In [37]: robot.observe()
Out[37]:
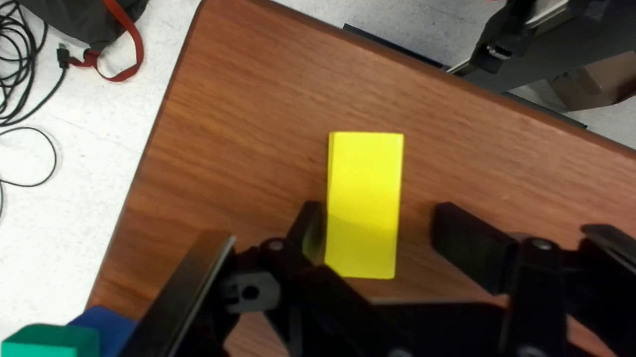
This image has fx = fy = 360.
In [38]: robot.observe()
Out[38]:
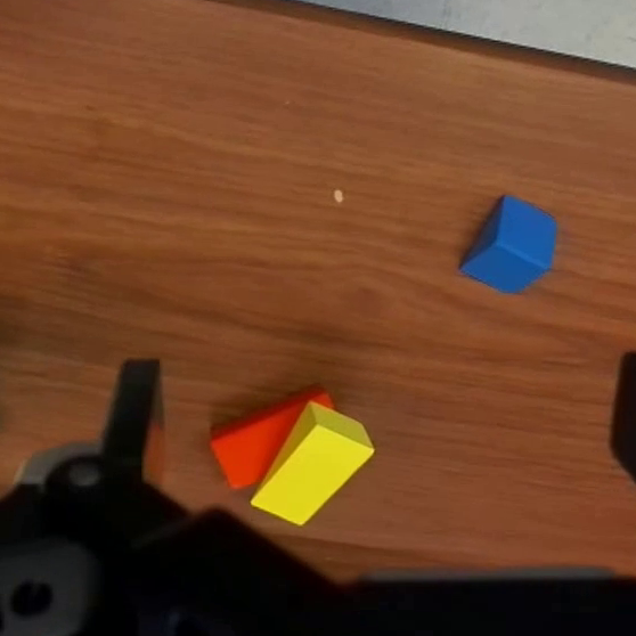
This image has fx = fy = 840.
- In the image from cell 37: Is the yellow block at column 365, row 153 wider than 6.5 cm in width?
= No
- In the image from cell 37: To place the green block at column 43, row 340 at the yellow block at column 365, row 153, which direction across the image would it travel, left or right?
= right
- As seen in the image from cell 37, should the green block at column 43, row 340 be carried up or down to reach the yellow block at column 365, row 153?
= up
